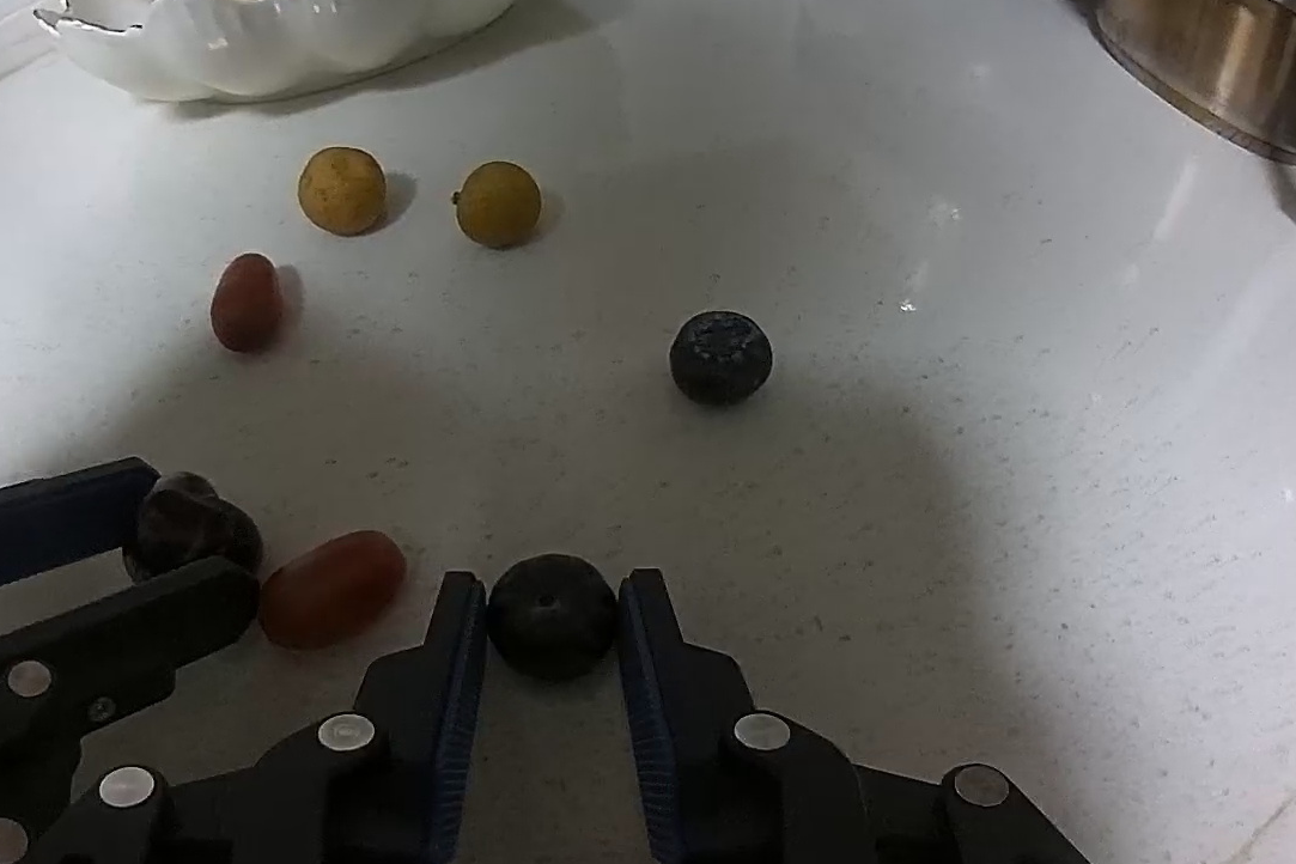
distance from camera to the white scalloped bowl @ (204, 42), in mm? 215 millimetres from the camera.
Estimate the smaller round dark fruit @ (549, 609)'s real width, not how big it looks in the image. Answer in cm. Probably around 2.1 centimetres.
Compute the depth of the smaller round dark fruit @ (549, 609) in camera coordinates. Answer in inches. Depth: 4.5 inches.
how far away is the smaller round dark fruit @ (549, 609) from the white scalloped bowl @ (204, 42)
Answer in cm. They're about 22.1 centimetres apart.
